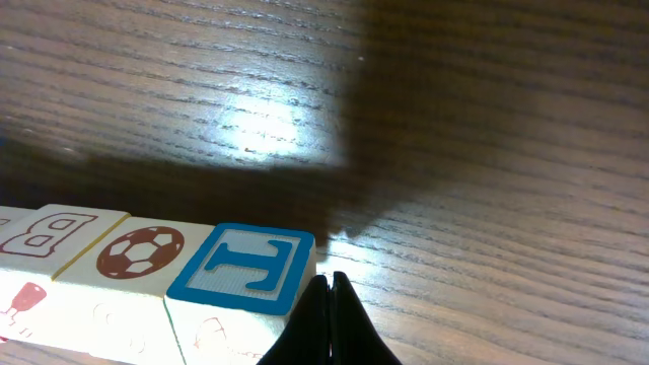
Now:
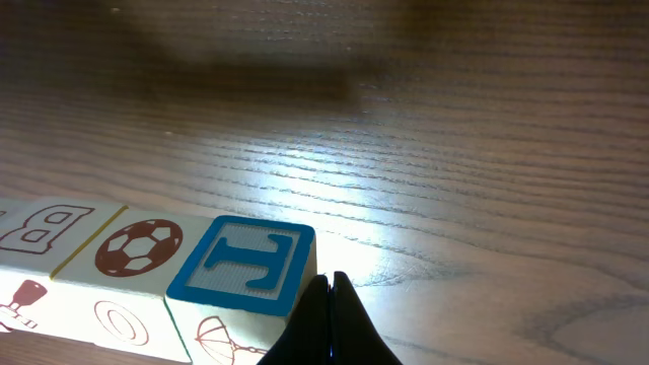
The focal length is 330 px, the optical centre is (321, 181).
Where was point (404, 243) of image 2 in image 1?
[403, 330]
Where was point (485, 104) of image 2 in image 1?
[564, 173]
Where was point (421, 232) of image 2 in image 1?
[429, 321]
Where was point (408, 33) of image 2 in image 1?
[465, 46]
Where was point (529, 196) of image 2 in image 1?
[593, 299]
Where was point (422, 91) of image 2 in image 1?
[470, 141]
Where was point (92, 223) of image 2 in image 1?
moved
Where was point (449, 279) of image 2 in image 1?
out of view
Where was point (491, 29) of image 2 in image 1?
[609, 57]
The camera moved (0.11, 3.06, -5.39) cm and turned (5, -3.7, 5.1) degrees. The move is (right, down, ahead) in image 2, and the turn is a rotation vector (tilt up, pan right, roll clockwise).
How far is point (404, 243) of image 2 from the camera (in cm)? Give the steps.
Match in image 1: (403, 330)
Lens distortion: small
Without the rotation = (403, 330) rotated by (-5, 3.7, -5.1) degrees = (445, 360)
Shift in y = 360 - 243 = 117 px
Pixels from centre = 360 - 181 = 179 px
Depth = (focal length * move down - pixels from centre * move ahead) / shift = (330 * 3.06 - 179 * (-5.39)) / 117 = (1009.8 - (-964.81)) / 117 = 1974.61 / 117 = 16.9 cm
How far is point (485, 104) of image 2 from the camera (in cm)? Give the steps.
Match in image 1: (564, 173)
Lens distortion: small
Without the rotation = (564, 173) rotated by (-5, 3.7, -5.1) degrees = (598, 178)
Shift in x = 598 - 485 = 113 px
Pixels from centre = 598 - 321 = 277 px
Depth = (focal length * move right - pixels from centre * move ahead) / shift = (330 * 0.11 - 277 * (-5.39)) / 113 = (36.3 - (-1493.03)) / 113 = 1529.33 / 113 = 13.5 cm
